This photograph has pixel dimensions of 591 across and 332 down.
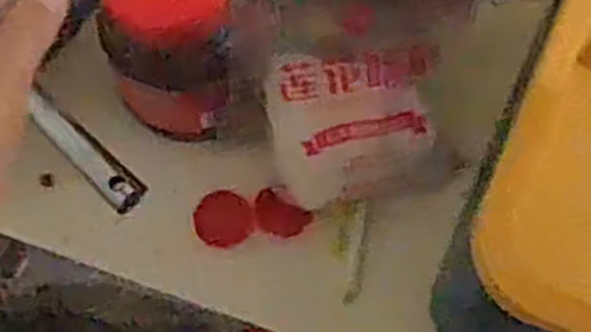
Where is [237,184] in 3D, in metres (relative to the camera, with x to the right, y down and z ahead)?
(-0.041, 0.013, 0.608)

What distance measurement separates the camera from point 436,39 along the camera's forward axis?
548 millimetres

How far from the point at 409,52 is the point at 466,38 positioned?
0.124ft

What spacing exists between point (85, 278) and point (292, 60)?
0.207 metres

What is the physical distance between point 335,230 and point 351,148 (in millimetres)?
60

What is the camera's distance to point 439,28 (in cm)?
54.4

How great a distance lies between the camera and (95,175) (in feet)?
1.727

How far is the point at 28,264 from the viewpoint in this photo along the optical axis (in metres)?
0.589

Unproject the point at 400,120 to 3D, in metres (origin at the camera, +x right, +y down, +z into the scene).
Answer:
(0.071, -0.031, 0.575)

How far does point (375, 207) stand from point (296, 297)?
0.282ft

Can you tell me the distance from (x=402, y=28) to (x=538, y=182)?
0.129 m

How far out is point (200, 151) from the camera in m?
0.603

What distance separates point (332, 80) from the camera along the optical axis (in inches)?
21.98

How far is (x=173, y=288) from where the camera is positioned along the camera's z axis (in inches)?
24.15

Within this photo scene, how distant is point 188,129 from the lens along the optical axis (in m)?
0.598

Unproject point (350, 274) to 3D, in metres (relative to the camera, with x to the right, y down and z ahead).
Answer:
(0.039, 0.076, 0.603)

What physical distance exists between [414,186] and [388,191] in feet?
0.061

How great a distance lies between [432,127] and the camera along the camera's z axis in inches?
22.71
